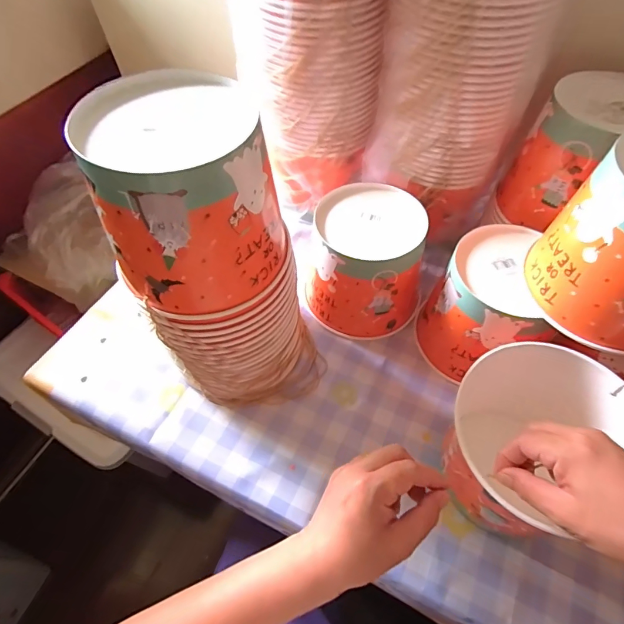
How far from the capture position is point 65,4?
1010 millimetres

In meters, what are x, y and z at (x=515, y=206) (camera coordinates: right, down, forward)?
(0.252, -0.130, 0.505)

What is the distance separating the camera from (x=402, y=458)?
313mm

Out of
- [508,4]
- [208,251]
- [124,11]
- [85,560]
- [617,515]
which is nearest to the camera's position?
[617,515]

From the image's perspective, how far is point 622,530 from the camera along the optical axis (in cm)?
23.1

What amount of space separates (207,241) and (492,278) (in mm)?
301

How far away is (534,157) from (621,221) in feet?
0.614

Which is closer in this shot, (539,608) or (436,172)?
(539,608)

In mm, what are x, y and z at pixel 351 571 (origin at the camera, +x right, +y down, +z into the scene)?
(28, 185, 286)

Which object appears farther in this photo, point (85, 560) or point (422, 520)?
point (85, 560)

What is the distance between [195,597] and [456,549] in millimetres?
248

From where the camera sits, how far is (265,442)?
46.8 centimetres

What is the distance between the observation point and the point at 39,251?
2.632ft

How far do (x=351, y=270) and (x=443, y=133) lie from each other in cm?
18.2

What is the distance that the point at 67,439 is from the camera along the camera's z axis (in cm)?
86.1

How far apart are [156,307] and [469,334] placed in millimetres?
318

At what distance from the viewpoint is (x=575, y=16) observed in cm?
59.2

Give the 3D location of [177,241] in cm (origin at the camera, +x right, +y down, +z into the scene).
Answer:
(-9.8, -5.1, 30.3)

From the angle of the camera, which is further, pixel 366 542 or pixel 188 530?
pixel 188 530

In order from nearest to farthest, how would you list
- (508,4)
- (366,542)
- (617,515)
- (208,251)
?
(617,515) < (366,542) < (208,251) < (508,4)

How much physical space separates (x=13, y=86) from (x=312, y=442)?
47.30 inches

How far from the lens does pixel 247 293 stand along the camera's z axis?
36.4cm

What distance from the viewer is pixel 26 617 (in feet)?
3.626
